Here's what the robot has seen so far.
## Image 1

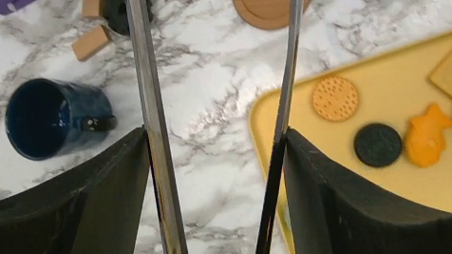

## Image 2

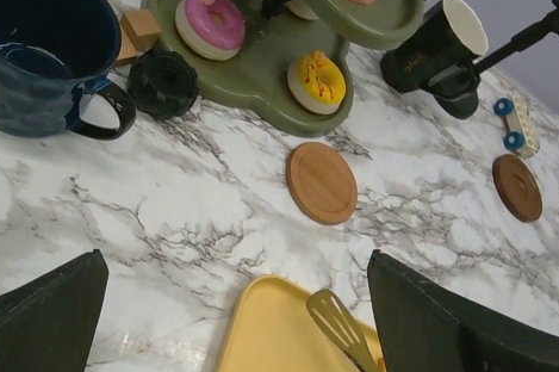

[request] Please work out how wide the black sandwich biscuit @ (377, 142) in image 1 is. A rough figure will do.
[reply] 45 mm
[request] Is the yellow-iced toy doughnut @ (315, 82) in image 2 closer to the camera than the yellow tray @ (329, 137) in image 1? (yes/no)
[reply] No
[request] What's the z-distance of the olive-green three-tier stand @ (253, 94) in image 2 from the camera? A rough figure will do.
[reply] 456 mm
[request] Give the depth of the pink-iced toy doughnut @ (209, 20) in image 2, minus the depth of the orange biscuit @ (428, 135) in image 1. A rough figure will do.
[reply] 70 mm
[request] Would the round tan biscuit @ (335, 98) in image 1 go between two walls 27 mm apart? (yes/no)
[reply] No
